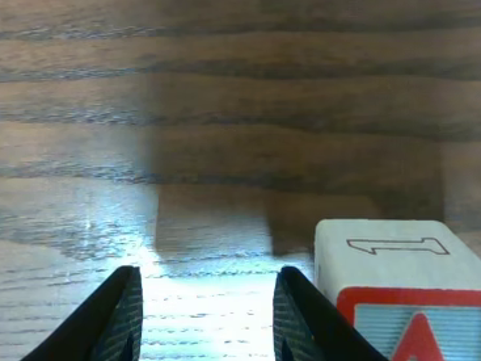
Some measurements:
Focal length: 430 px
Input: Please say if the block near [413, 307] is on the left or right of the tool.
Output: Right
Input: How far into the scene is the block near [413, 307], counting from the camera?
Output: 75 millimeters
